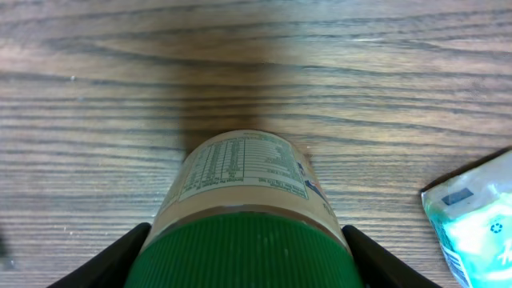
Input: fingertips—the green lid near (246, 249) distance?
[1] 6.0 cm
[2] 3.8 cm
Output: 2
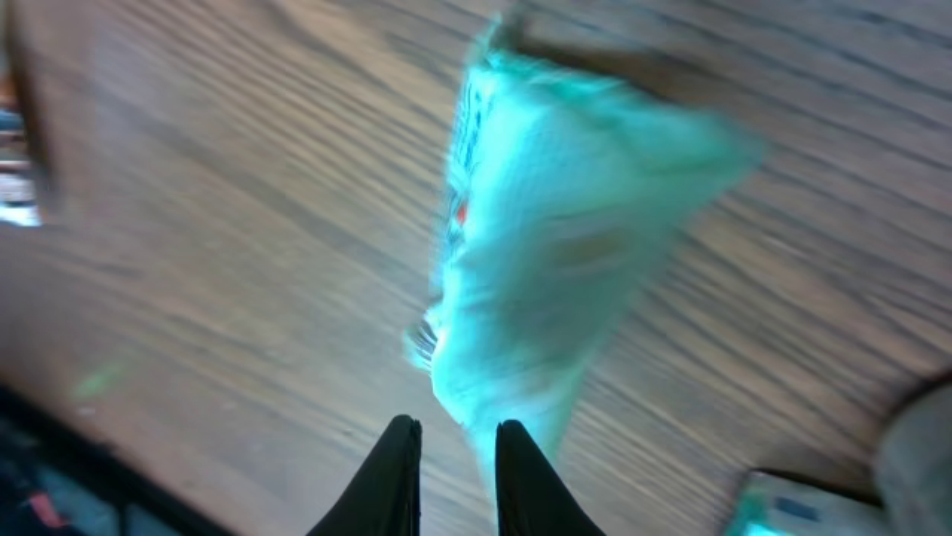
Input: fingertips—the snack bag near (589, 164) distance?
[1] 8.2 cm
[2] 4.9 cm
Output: 1
